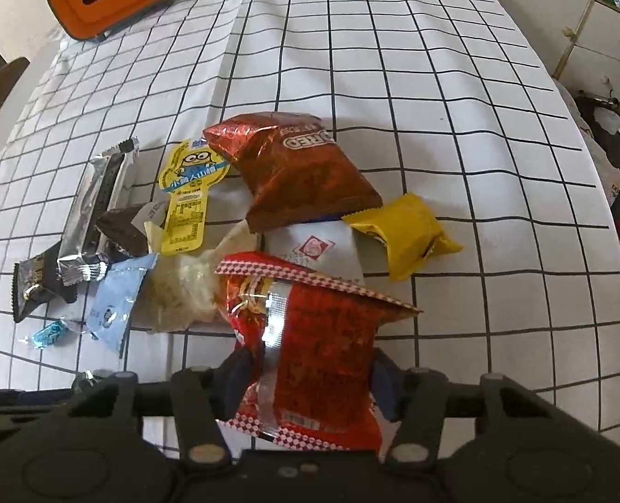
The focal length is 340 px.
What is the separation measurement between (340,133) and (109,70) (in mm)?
319

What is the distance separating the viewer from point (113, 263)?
20.7 cm

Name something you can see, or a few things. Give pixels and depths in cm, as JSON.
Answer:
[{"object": "pale translucent pack", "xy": [188, 293], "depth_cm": 17.5}, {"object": "red emblem", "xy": [317, 250], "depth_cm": 19.7}, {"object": "red snack bag", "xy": [312, 343], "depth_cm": 13.0}]

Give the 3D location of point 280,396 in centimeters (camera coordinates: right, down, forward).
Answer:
(-1.2, 5.8, 13.0)

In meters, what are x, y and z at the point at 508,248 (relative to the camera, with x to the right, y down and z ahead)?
(0.131, -0.004, 0.201)

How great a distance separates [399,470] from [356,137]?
0.233 m

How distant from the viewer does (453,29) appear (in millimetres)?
298

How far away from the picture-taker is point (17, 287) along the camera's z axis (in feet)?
0.675

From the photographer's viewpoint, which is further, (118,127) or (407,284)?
(118,127)

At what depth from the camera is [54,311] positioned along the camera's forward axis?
8.64 inches

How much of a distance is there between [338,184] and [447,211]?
7.9cm

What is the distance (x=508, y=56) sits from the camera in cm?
27.6

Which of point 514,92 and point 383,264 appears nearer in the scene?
point 383,264

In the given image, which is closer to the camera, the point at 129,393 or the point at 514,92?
the point at 129,393

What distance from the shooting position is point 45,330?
0.200 meters

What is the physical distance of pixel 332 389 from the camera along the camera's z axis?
0.126 m

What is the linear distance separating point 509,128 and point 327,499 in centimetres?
29.2

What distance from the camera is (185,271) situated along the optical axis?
0.175 m
